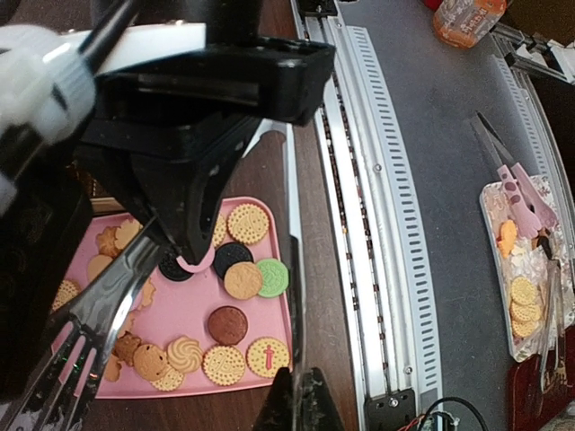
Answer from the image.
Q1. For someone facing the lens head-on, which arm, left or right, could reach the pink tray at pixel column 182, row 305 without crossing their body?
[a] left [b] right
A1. b

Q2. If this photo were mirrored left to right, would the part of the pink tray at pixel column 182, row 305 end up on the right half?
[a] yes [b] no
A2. a

